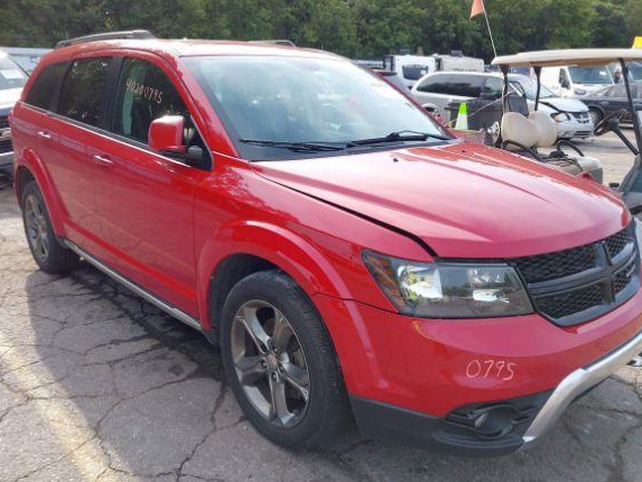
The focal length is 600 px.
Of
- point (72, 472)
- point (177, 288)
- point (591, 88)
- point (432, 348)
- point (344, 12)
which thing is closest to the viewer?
point (432, 348)

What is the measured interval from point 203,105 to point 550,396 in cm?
206

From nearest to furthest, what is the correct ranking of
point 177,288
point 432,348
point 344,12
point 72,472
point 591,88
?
point 432,348
point 72,472
point 177,288
point 591,88
point 344,12

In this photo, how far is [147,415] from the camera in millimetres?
2990

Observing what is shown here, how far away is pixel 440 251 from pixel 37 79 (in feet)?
13.4

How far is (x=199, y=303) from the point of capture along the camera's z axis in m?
3.06

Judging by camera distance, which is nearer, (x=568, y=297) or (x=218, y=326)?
(x=568, y=297)

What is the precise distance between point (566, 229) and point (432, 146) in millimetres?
1162

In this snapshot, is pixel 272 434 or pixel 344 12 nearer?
pixel 272 434

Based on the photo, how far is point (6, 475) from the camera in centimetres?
256

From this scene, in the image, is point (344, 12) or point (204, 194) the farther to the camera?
point (344, 12)

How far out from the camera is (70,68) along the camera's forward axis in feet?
14.3

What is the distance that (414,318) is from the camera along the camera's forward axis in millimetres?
2111

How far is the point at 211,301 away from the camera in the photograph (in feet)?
9.72

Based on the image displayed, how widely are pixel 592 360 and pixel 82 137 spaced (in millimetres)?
3239

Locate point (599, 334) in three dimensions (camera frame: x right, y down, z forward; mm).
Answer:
(1059, 356, 2303)

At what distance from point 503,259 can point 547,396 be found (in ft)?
1.69

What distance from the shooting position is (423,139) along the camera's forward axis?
11.2 feet

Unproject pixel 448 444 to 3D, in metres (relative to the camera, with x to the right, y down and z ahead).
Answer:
(0.46, 0.73, 2.17)

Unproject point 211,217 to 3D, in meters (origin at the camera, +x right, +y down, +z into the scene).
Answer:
(-0.52, -0.11, 2.83)

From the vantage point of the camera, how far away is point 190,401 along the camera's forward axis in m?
3.13

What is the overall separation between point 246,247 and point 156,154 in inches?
38.3

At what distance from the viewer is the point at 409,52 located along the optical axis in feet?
103
